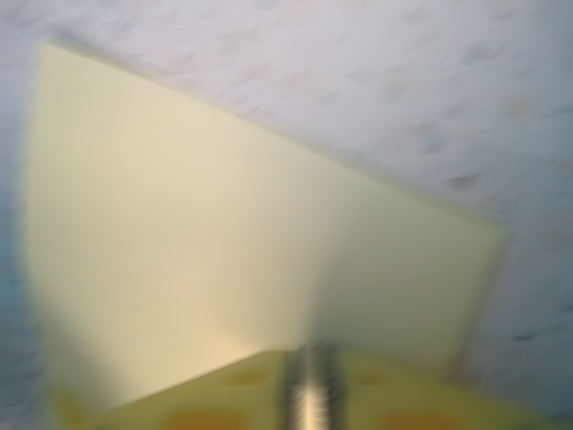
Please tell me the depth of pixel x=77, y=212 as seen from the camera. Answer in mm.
119mm
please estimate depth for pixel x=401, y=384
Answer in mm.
76mm
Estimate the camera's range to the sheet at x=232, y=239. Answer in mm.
98mm
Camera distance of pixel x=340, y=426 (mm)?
68mm
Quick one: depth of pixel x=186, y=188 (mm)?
100mm
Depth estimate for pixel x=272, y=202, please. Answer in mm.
90mm
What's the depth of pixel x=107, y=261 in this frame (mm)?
119mm
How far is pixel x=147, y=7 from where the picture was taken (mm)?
91mm
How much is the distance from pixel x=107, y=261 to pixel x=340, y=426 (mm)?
71mm
